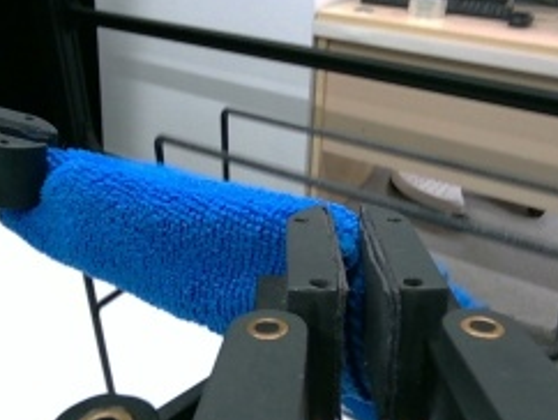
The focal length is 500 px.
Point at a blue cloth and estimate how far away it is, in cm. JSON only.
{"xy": [171, 231], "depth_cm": 13.4}
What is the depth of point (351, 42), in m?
1.355
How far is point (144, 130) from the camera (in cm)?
193.7
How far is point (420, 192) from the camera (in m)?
1.885
